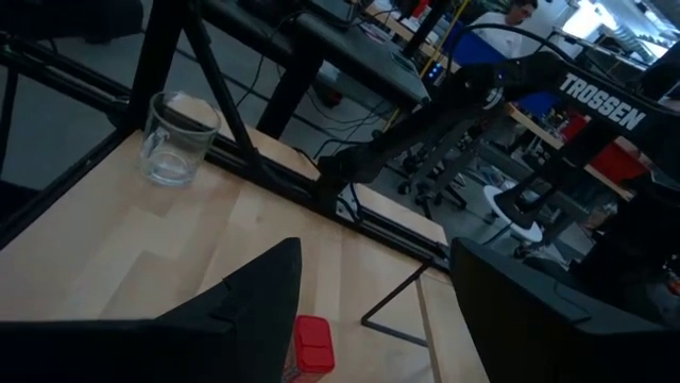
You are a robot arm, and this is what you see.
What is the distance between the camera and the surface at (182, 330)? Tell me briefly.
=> About 4 cm.
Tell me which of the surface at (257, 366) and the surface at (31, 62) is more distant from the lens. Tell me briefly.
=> The surface at (31, 62), by depth.
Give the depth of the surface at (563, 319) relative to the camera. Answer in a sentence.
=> Its depth is about 6 cm.
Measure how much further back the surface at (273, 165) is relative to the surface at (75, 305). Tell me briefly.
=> 34 cm behind.
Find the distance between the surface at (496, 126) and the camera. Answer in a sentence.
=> The depth is 246 cm.
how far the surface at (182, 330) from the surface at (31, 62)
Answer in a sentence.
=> It comes to 76 cm.
